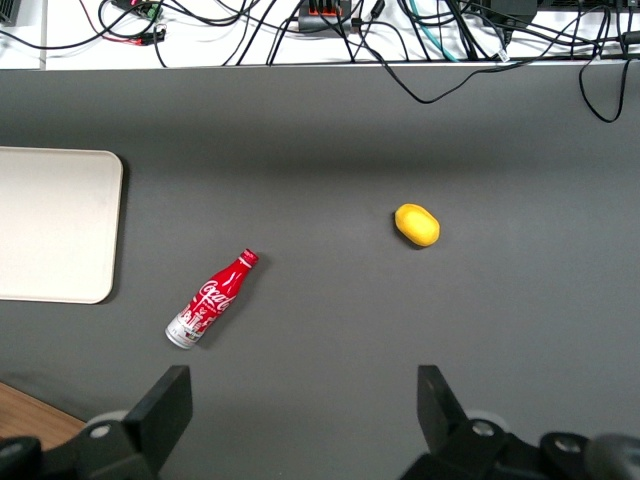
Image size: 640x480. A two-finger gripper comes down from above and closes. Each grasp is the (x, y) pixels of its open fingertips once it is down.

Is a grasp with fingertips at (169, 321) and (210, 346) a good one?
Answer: No

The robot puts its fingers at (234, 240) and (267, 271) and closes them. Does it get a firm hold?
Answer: No

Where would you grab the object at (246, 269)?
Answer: [[201, 283], [232, 311]]

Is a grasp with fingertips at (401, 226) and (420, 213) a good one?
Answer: No

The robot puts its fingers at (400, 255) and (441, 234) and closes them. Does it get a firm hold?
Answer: No

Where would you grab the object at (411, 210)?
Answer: [[400, 240], [430, 211]]

